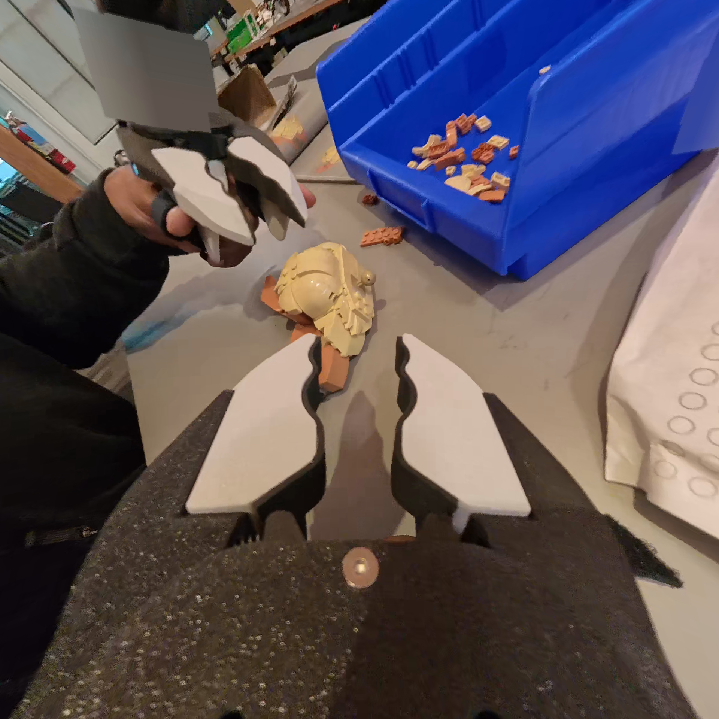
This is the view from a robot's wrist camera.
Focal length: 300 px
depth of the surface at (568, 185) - 5.2 in
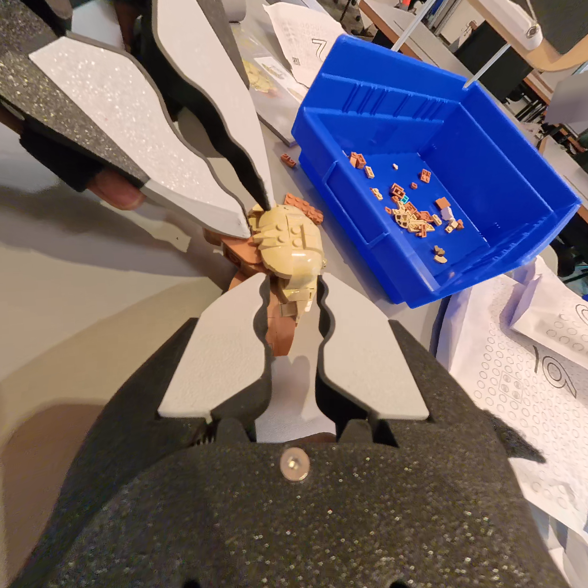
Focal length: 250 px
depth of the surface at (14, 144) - 6.1 in
